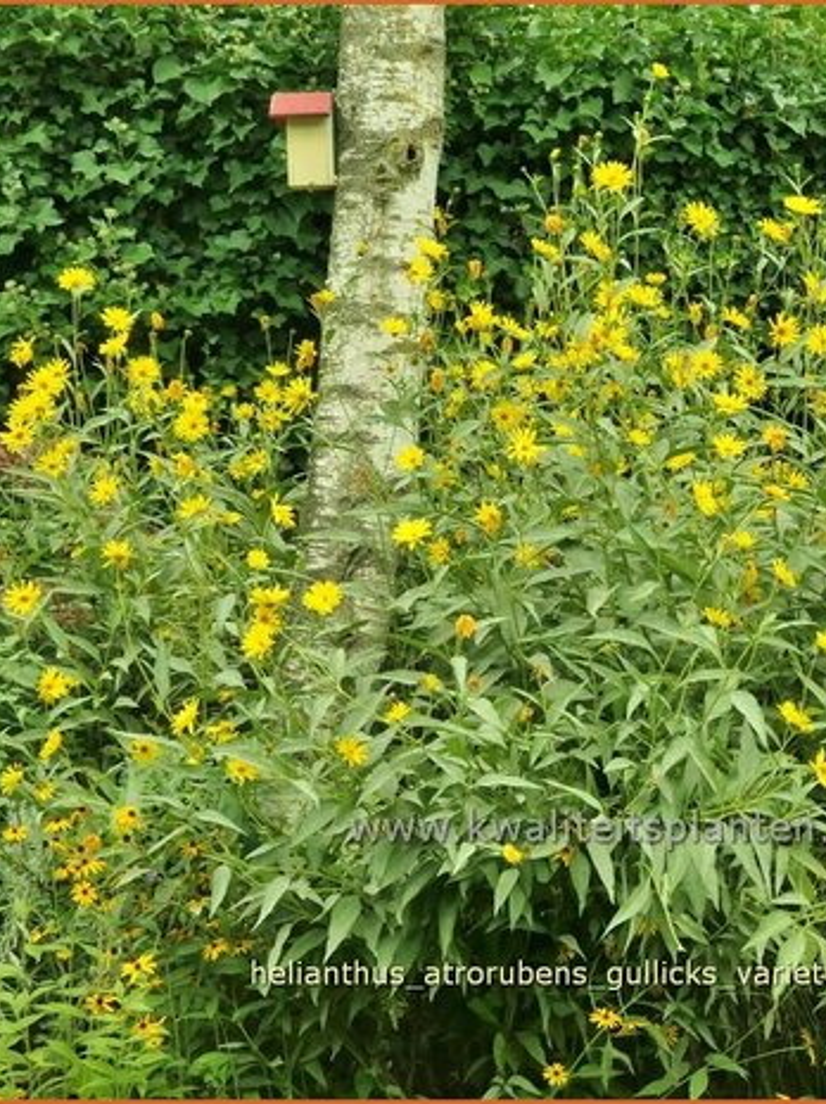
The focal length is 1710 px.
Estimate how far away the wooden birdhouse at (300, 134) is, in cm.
340.4
